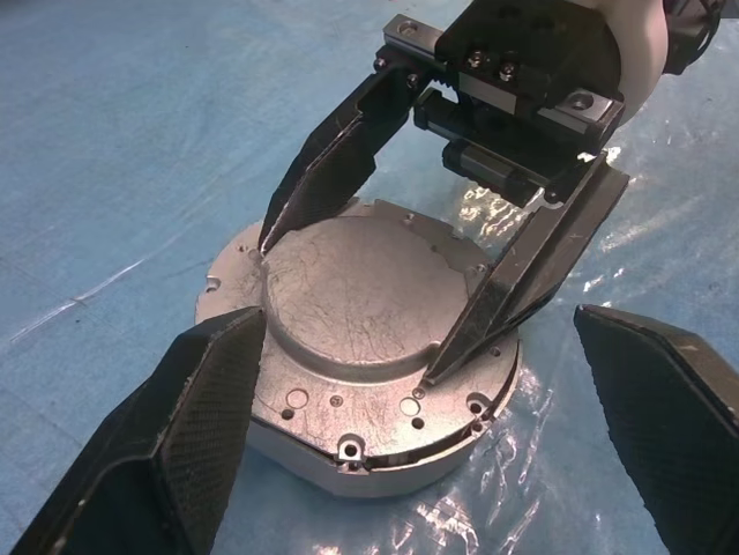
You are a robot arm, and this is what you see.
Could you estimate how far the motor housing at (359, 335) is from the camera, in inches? 4.6 inches
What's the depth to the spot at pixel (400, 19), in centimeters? 14.7 centimeters
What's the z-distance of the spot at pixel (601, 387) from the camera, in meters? 0.095 meters
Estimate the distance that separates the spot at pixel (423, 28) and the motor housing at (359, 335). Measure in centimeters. 9.9 centimeters
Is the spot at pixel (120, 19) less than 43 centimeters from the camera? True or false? true
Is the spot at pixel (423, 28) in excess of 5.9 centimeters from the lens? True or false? true
